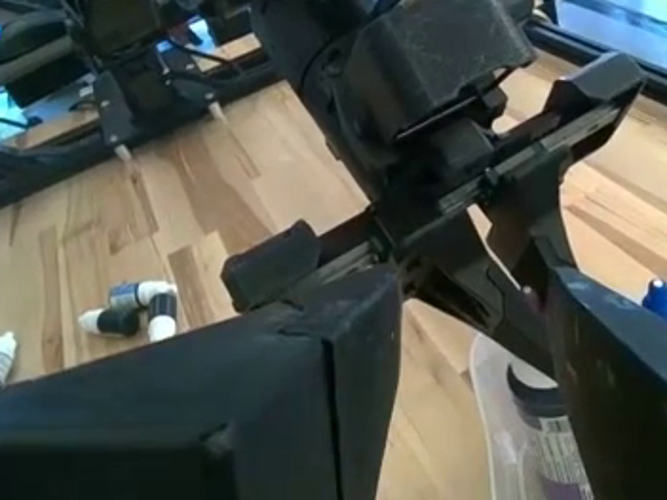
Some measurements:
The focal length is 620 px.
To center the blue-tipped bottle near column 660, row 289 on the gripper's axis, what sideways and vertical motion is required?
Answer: 7.3 centimetres right and 5.5 centimetres down
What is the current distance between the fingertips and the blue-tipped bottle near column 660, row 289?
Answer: 13.3 centimetres
